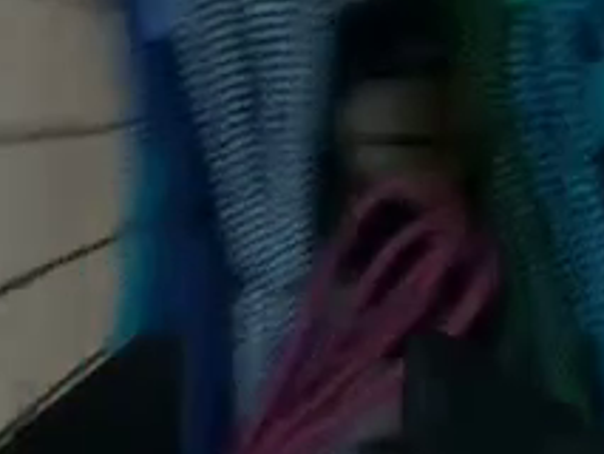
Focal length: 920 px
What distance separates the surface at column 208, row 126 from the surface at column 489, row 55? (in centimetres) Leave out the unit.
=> 6.0
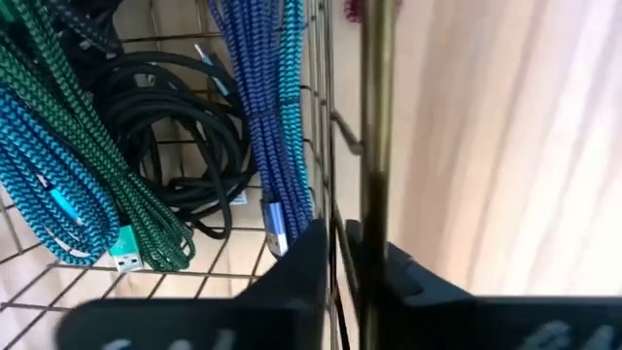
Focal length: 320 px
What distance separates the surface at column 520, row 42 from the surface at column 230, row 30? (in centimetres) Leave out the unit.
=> 14.0
